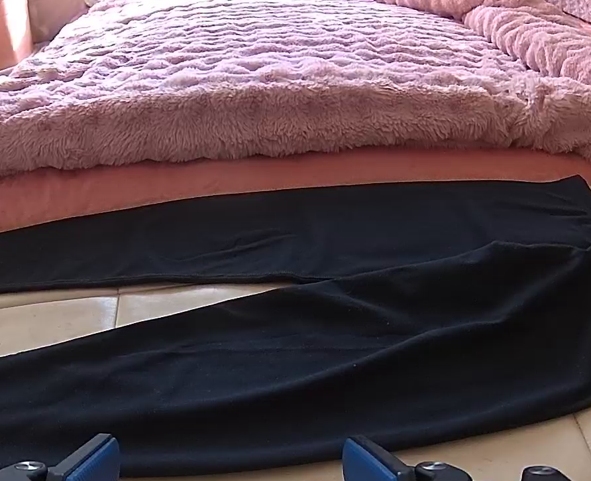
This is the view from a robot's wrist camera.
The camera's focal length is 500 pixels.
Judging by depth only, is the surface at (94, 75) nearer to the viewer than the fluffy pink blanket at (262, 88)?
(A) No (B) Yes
A
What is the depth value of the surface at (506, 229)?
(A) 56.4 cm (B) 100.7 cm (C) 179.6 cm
A
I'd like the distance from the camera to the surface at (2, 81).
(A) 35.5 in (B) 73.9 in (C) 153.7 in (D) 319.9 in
A
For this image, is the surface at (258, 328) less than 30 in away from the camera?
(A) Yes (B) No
A
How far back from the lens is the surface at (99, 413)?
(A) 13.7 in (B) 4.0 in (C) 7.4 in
A
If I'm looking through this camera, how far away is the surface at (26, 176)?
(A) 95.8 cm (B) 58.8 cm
B
